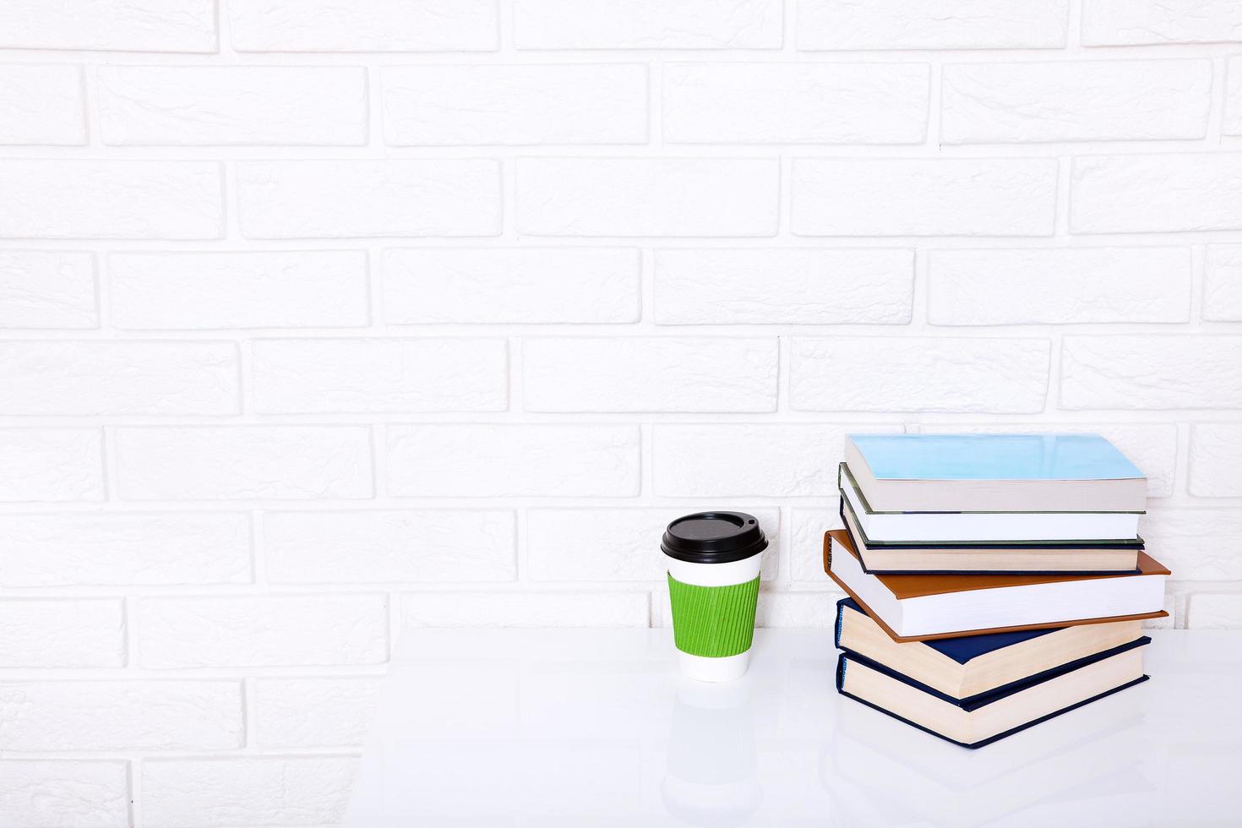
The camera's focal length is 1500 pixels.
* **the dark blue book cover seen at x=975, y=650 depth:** 104 cm.
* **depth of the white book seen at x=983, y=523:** 108 cm.
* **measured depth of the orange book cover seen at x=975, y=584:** 107 cm.
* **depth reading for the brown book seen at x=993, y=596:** 107 cm.
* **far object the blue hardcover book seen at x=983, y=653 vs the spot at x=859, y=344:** The spot at x=859, y=344.
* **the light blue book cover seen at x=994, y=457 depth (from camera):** 114 cm.
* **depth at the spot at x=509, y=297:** 121 cm.
